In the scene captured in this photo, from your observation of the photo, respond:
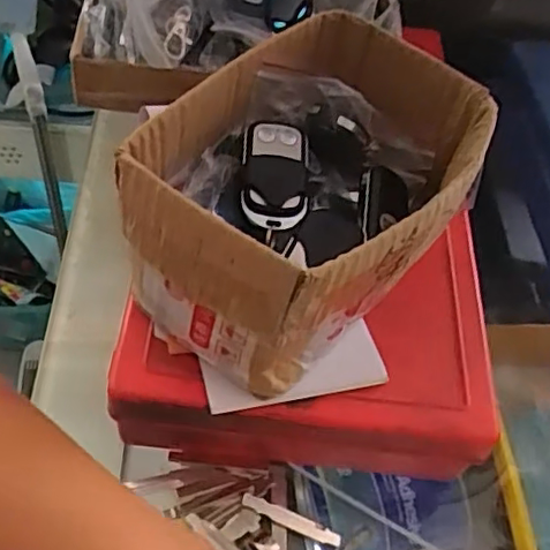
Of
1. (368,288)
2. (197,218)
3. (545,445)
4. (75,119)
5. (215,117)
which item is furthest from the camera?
(75,119)

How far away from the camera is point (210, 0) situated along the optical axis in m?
0.419

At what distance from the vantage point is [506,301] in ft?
2.420

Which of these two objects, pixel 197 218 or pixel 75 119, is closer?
pixel 197 218

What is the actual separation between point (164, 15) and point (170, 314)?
190 mm

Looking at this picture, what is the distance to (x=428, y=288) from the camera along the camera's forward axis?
0.337 metres

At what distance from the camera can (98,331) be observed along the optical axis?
47.0 centimetres

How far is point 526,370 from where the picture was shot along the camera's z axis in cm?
76.4

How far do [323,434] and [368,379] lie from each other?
0.033 metres

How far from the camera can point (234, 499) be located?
34.2cm

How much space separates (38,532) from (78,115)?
763 millimetres

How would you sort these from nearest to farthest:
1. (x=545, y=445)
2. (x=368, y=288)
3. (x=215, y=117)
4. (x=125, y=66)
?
(x=368, y=288), (x=215, y=117), (x=125, y=66), (x=545, y=445)

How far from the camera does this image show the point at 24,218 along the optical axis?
114.7 centimetres

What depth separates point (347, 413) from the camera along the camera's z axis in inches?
12.37

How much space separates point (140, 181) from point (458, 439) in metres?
0.186

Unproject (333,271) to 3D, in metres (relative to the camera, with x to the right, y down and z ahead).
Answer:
(0.020, -0.001, 0.236)

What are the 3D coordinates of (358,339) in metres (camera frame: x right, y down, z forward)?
(0.040, 0.031, 0.333)

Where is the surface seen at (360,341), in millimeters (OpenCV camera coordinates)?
(41, 32, 332)

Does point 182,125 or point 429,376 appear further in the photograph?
point 429,376

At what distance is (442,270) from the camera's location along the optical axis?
0.333 meters

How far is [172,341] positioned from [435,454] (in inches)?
5.36

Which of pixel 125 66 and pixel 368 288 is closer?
pixel 368 288

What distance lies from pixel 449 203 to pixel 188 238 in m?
0.103
